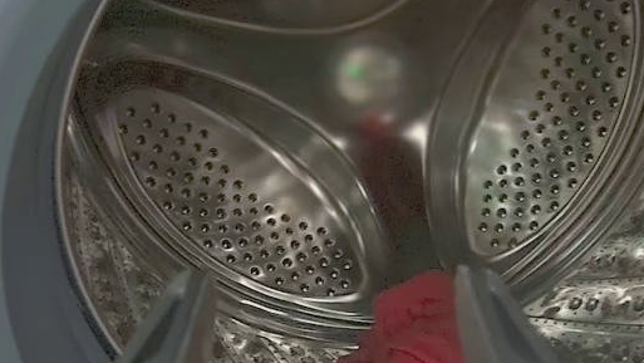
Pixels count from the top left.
Between the spot at pixel (x=458, y=158) and the spot at pixel (x=368, y=0), how far is it in centimetres?

Around 17.0 centimetres

Say the depth of the spot at pixel (x=32, y=300). In centimetres, please.

Around 21.5 centimetres

Can you tell how far the spot at pixel (x=202, y=192) is from the camera in centimetres?

Around 60.8 centimetres

